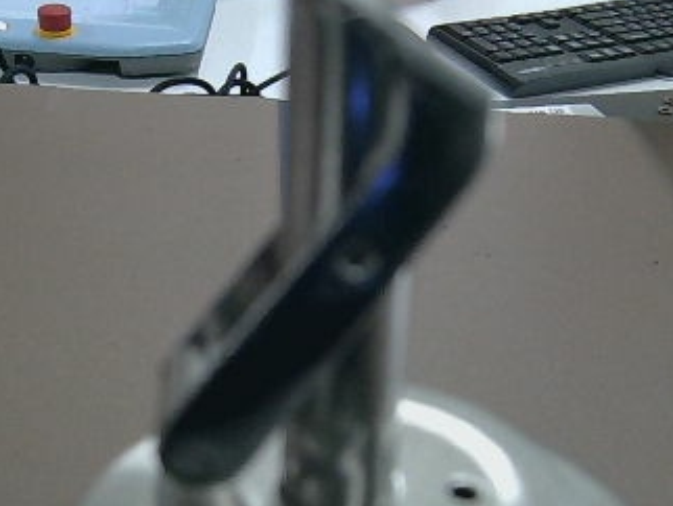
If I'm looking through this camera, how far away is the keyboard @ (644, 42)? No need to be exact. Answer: Approximately 38 inches.
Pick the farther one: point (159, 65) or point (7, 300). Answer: Point (159, 65).
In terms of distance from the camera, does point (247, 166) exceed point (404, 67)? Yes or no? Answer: Yes.
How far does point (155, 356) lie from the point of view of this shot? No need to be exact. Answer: Approximately 15 inches.
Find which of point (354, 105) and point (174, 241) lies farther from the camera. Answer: Point (174, 241).
